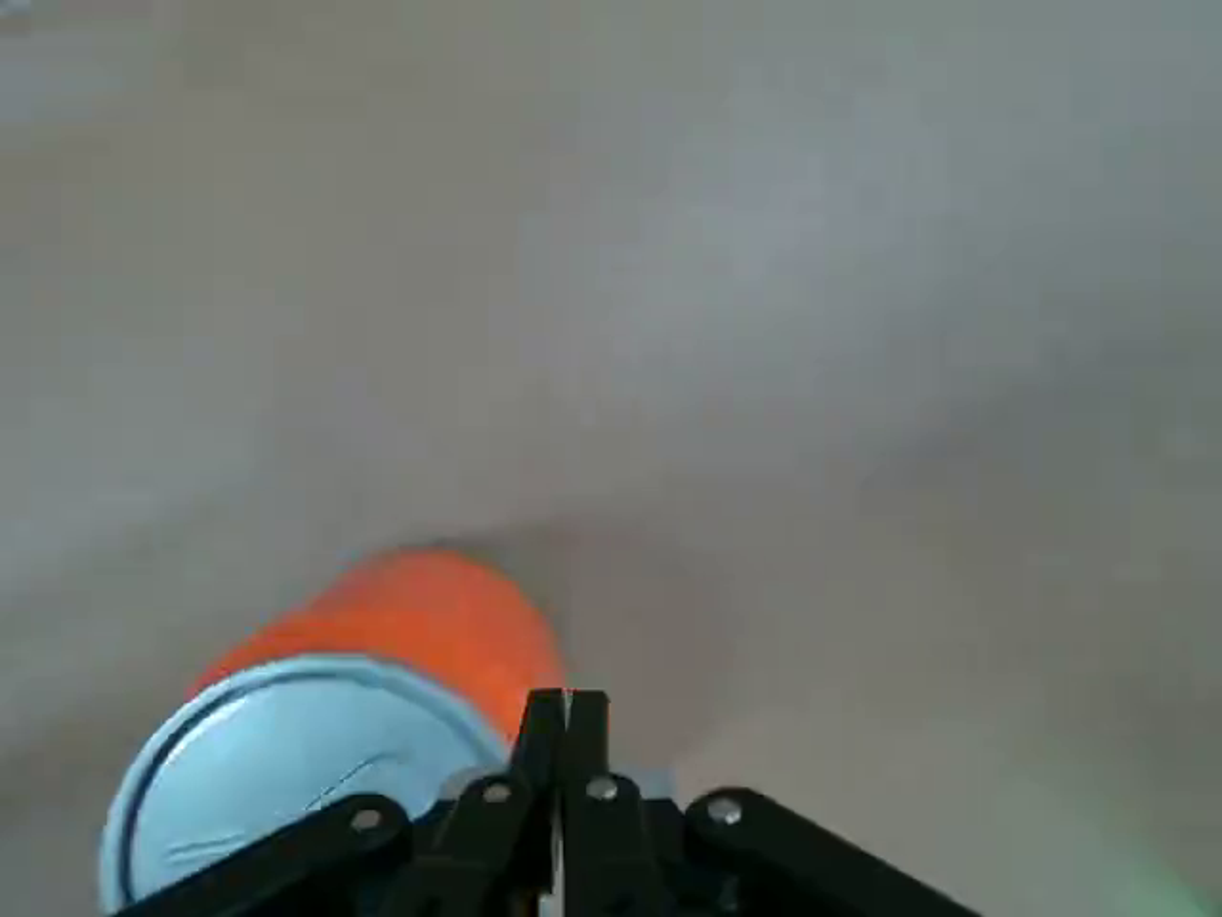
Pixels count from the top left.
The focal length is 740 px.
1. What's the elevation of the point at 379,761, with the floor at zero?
20.4 cm
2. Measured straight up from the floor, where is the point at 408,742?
20.3 cm
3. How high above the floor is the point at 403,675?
19.7 cm
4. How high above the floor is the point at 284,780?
20.6 cm
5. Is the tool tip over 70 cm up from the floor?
no
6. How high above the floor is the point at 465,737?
20.0 cm
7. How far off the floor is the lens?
49.6 cm
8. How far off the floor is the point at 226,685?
20.4 cm
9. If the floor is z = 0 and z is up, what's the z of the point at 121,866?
20.7 cm
